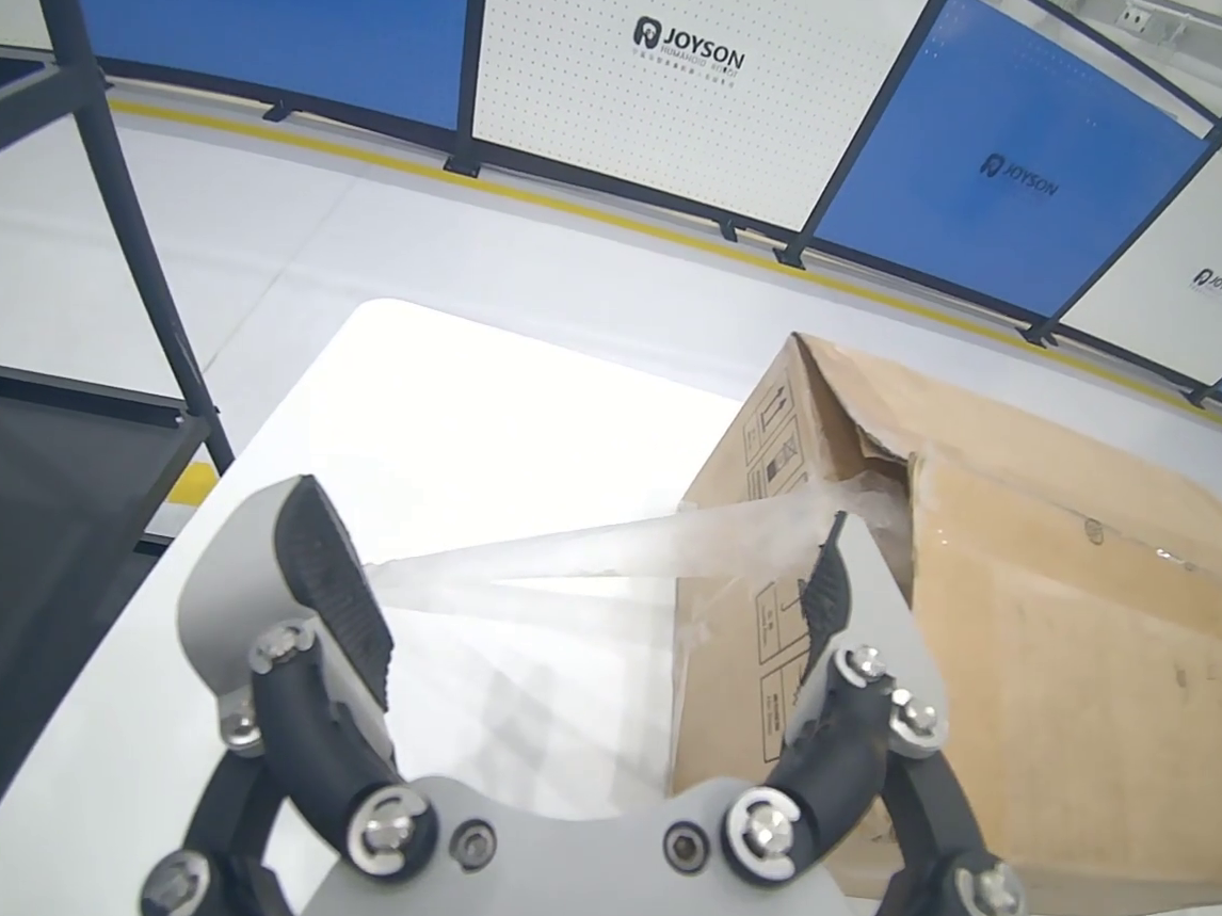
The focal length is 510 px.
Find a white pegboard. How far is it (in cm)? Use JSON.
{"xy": [819, 9], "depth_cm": 158.2}
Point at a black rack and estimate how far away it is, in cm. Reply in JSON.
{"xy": [23, 486], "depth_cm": 48.4}
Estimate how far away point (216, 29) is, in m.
1.647
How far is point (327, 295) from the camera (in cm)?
137.8
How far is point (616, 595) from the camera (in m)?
0.337
